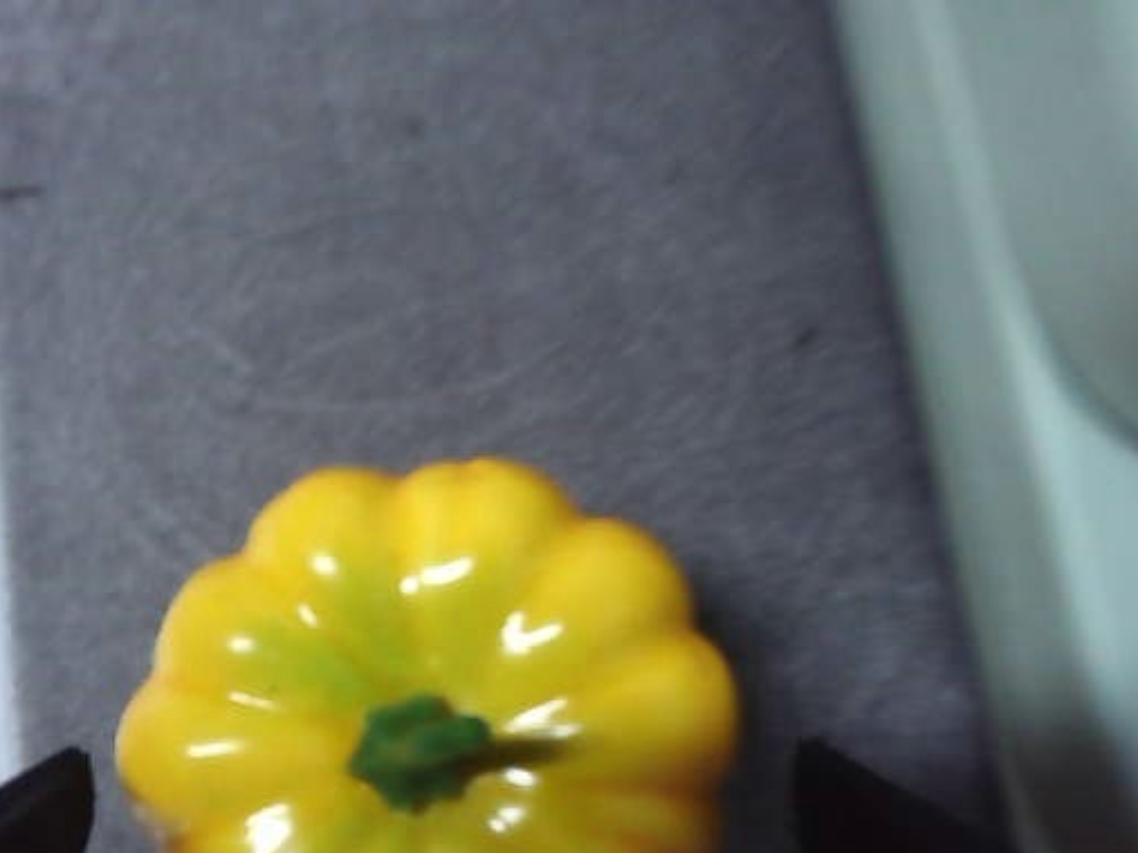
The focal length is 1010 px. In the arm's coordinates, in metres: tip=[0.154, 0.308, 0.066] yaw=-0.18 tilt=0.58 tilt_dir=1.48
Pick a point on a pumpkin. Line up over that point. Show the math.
Pumpkin: pixel (425, 753)
Where the gripper would land: (450, 778)
Error right in the picture ≈ -0.002 m
Error up in the picture ≈ 0.003 m
Picture right, in the arm's axes = (cos(yaw), sin(yaw)) = (cos(-0.18), sin(-0.18)) = (0.984, -0.179)
Picture up, in the arm's axes = (-sin(yaw), cos(yaw)) = (0.179, 0.984)
Move = error right × picture right + error up × picture up = -0.002 × (0.984, -0.179) + 0.003 × (0.179, 0.984) = (-0.001, 0.003) m
Target = tip + move = (0.154, 0.308) + (-0.001, 0.003) = (0.153, 0.311) m
Length of the move = √((-0.001)² + 0.003²) = 0.003 m
Lined up before moving (within 0.02 m)? 0.003 < 0.02, so yes
